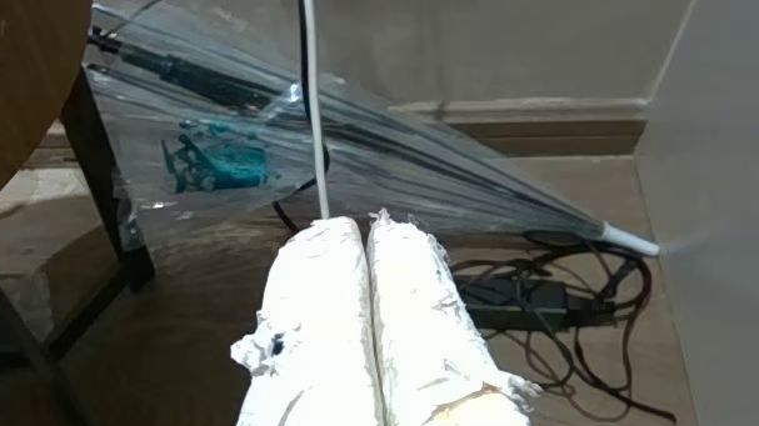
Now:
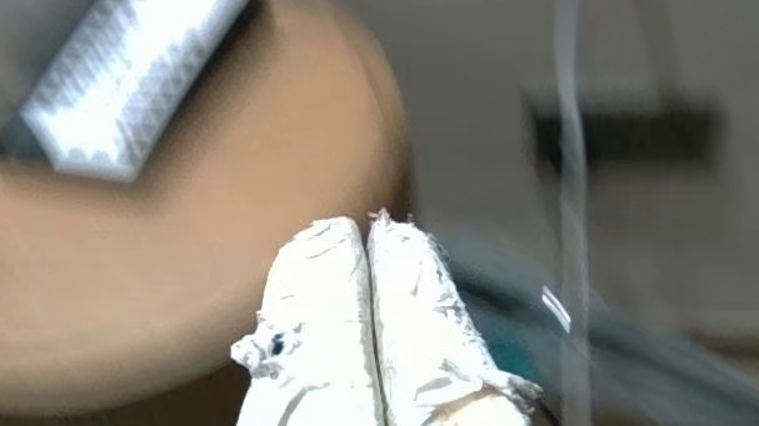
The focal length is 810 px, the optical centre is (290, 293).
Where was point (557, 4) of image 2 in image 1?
out of view
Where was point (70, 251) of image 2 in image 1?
out of view
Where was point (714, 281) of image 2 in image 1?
[465, 53]
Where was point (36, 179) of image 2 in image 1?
out of view
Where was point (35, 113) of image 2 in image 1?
out of view
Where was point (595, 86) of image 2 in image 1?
out of view
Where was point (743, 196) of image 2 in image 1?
out of view
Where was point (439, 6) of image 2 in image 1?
out of view
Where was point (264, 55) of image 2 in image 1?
out of view
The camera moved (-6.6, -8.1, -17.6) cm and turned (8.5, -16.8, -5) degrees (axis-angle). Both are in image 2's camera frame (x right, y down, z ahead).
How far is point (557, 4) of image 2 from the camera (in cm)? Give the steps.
Match in image 1: out of view, so can't triangulate
Depth: about 68.5 cm
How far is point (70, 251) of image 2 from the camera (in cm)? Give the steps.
Match in image 1: out of view, so can't triangulate
Depth: about 53.7 cm
